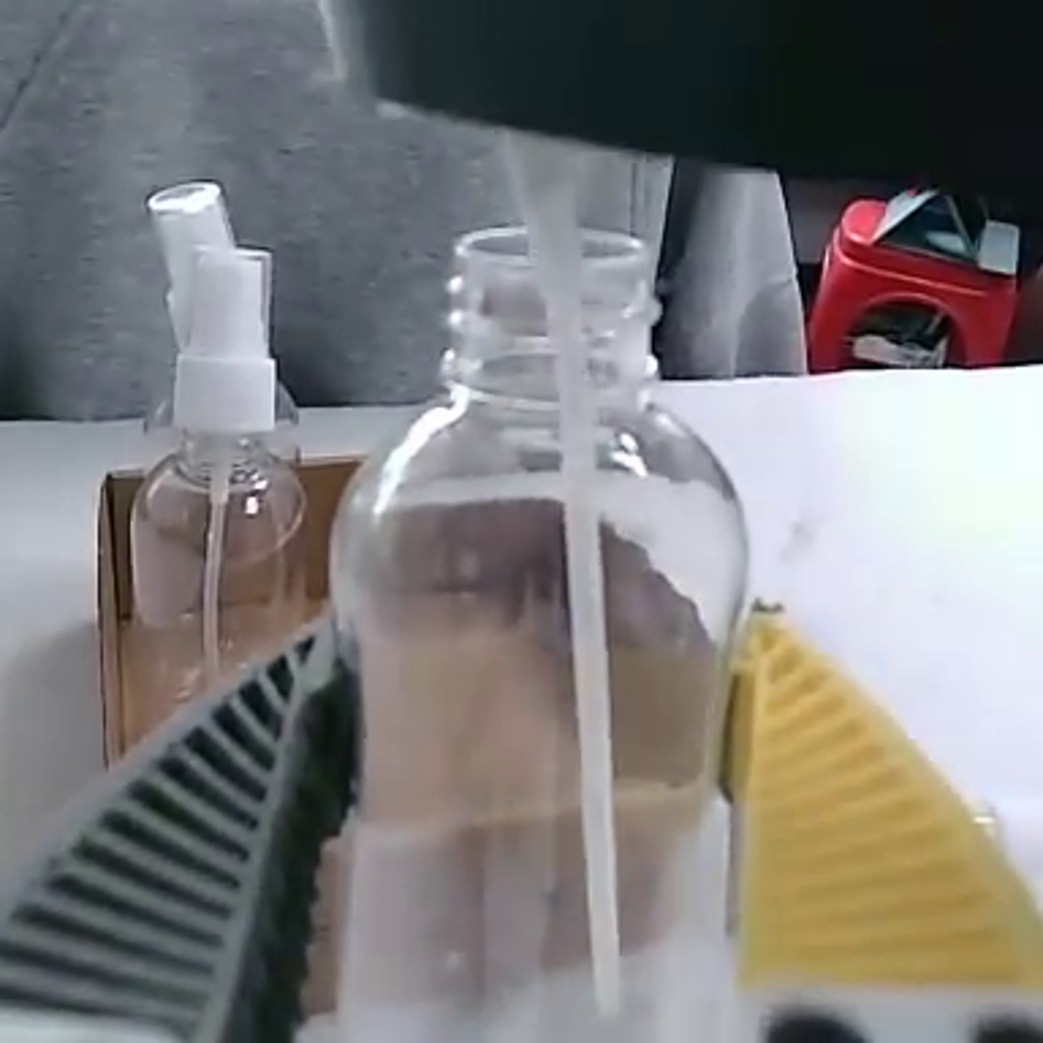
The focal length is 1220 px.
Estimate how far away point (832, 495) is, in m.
0.499
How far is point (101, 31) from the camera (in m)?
0.429
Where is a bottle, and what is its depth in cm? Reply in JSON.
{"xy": [468, 941], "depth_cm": 11.8}
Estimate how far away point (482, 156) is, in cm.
49.4
